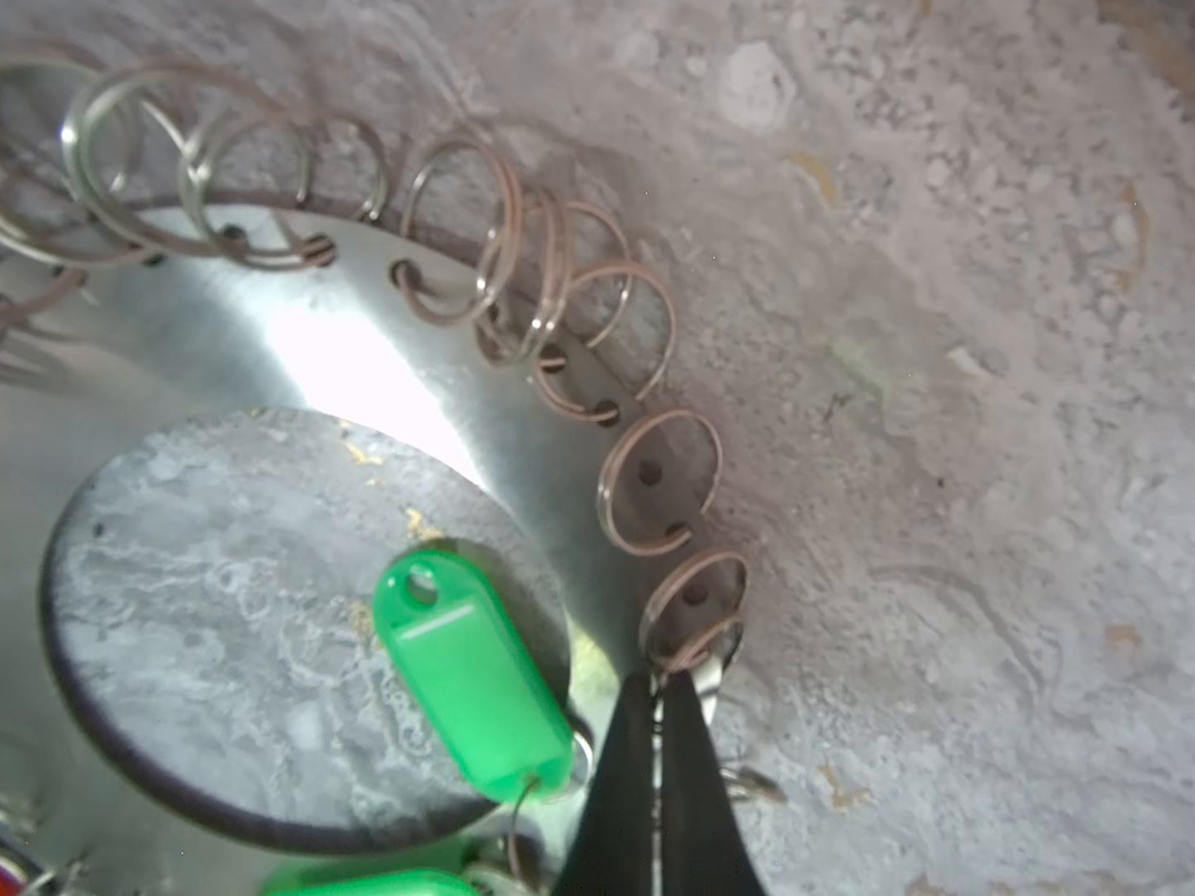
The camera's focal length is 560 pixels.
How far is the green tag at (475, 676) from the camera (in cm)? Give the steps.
True size ≈ 2.1 cm
Opposite edges: (422, 706), (525, 648)
Apparent size = √((525 - 422)² + (706 - 648)²) = 118 px
Depth = focal length × true size / apparent size = 560 × 2.1 / 118 = 10.0 cm
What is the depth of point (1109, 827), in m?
0.127
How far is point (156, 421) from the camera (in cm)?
8.5
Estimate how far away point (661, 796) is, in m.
0.072
